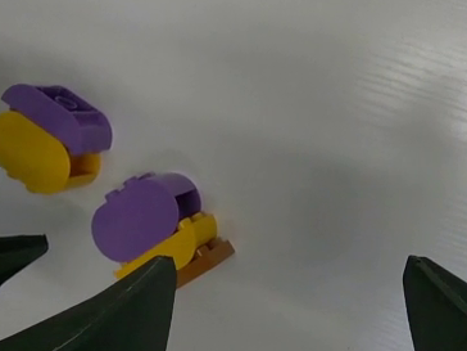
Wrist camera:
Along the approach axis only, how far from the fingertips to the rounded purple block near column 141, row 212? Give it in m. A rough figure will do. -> About 0.10 meters.
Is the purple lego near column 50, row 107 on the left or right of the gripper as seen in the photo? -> Left, judging by the image.
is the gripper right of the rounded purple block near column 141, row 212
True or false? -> true
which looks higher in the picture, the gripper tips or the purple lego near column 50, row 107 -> In the picture, the purple lego near column 50, row 107 appears higher than the gripper tips.
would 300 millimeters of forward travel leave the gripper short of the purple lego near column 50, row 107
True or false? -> false
